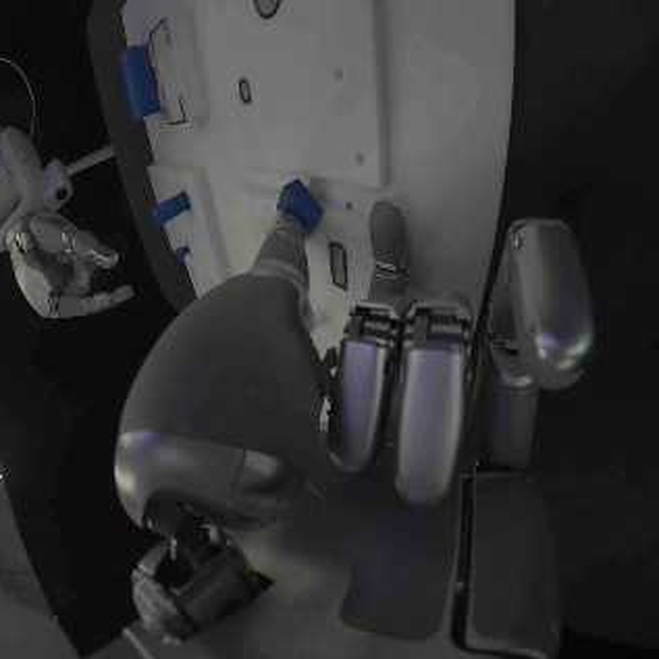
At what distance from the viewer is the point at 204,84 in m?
0.165

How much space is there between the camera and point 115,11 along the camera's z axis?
208mm

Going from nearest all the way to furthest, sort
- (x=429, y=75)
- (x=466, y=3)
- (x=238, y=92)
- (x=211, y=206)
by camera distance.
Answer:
(x=466, y=3), (x=429, y=75), (x=238, y=92), (x=211, y=206)

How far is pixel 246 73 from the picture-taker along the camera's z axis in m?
0.128

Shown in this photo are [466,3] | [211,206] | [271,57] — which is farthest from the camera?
[211,206]

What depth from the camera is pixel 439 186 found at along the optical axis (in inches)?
4.31

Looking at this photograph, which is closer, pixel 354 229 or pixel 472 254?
pixel 472 254

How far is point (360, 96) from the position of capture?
99 mm

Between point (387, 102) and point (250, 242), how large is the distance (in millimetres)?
148

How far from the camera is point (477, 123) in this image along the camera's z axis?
3.42 inches

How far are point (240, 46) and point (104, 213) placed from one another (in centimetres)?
125.3

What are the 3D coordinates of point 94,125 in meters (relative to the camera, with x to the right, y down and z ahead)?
(-0.985, -0.639, 0.782)

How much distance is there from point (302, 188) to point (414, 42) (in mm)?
83

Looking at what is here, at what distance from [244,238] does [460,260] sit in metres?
0.173

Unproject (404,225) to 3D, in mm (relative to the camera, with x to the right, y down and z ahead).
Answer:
(36, -38, 126)

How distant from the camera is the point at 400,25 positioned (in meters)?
0.082

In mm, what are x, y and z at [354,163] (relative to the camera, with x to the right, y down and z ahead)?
(12, -60, 118)

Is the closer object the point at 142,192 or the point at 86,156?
the point at 142,192

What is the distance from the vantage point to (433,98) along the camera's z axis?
9.1cm

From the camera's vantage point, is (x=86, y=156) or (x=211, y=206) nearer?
(x=211, y=206)

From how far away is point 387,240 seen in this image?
0.126m

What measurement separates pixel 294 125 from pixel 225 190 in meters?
0.111

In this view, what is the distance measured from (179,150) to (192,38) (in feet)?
0.353
